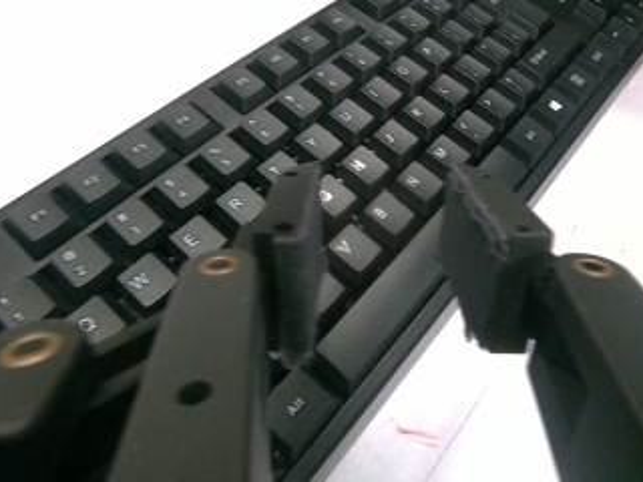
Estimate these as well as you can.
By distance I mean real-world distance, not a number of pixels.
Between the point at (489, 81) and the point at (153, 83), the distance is 0.150 meters.
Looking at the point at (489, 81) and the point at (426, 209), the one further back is the point at (489, 81).
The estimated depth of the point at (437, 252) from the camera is 0.147 meters.
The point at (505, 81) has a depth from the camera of 0.186 meters.
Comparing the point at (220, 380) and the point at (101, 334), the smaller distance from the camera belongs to the point at (220, 380).
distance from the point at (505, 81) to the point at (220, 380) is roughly 0.184 meters
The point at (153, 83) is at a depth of 0.201 meters.
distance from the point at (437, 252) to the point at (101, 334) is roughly 0.105 meters
